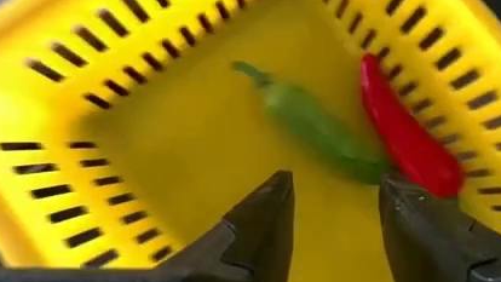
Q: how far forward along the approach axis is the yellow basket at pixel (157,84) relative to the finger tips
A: approximately 3.8 cm
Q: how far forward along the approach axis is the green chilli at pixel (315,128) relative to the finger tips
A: approximately 2.7 cm
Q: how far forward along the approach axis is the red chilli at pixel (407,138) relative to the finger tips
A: approximately 2.3 cm
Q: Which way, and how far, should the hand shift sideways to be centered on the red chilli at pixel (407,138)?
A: right 2.3 cm
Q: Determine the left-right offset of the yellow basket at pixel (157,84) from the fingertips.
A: left 6.2 cm
